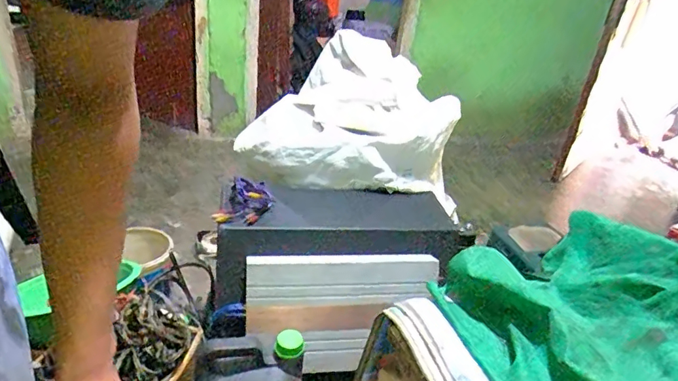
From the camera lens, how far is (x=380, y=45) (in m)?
1.336

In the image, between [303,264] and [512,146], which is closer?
[303,264]

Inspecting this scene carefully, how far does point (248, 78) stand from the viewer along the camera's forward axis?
2.109 meters

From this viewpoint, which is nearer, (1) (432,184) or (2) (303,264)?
(2) (303,264)

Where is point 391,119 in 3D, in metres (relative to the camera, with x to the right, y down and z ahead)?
(0.125, -0.170, 1.154)

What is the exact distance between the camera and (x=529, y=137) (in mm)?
2131

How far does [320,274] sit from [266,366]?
23.4 cm

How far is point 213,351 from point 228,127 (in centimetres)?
145.6

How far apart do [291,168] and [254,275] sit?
0.967ft

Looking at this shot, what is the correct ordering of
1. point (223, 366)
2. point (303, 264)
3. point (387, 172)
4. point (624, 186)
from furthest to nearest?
point (624, 186) > point (387, 172) > point (303, 264) > point (223, 366)

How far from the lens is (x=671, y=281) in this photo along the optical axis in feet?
1.431

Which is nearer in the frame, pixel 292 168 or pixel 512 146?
pixel 292 168

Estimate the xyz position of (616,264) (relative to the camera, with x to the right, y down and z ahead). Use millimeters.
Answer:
(290, 77, 502)

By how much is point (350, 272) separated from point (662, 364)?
0.677 metres

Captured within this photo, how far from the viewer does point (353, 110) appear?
1.260m

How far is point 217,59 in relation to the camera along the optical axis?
2069 mm

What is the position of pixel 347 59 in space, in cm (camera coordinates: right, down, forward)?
(2.4, -36.0, 132.4)

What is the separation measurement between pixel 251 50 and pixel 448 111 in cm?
115.6

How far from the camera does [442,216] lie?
111.6 cm

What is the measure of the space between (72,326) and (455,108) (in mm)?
1004

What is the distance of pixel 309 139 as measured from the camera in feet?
4.027

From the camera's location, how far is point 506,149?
2222mm

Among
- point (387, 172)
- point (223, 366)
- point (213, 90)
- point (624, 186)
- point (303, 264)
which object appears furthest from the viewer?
point (624, 186)
